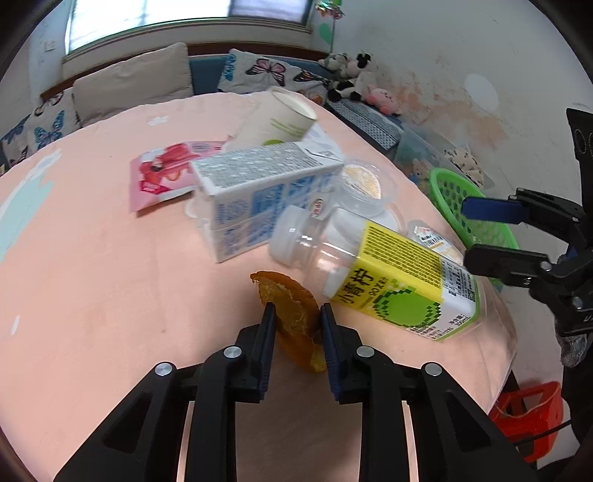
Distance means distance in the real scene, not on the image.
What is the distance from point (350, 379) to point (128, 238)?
18.9 centimetres

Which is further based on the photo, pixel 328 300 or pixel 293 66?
pixel 293 66

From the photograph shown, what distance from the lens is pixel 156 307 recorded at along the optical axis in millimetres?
129

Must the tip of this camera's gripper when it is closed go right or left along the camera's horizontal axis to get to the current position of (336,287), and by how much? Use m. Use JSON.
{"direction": "right", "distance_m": 0.026}

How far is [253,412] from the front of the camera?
0.105 m

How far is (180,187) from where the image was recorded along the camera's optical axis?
178mm

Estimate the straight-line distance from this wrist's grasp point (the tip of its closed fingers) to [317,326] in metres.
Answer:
0.020

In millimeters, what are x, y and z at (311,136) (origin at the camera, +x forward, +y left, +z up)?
(331, -24, 185)

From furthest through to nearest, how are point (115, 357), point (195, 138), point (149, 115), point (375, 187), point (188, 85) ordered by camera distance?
1. point (188, 85)
2. point (149, 115)
3. point (195, 138)
4. point (375, 187)
5. point (115, 357)

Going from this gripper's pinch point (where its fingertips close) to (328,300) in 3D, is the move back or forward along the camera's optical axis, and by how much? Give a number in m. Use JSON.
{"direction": "forward", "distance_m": 0.028}

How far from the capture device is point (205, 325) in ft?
0.428

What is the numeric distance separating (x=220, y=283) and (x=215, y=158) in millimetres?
84

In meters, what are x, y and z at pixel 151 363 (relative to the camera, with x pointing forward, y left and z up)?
(0.106, 0.088, -0.067)

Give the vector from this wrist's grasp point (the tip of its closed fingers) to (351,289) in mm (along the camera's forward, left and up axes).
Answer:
(8, -35, 12)

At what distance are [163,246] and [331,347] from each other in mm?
145

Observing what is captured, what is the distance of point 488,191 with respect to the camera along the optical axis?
57.8 centimetres

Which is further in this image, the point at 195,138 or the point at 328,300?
the point at 195,138

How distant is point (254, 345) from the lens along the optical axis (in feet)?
0.275

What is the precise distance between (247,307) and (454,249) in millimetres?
189

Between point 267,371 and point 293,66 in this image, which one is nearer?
point 267,371

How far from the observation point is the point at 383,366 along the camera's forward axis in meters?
0.068

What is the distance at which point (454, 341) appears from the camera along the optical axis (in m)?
0.154

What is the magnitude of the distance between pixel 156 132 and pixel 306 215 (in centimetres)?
30.0

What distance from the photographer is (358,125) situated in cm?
101.0

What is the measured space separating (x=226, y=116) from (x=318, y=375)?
15.26 inches

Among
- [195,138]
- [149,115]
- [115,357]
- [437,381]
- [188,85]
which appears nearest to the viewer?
[437,381]

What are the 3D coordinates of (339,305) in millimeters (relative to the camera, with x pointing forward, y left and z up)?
(158, -31, -38)
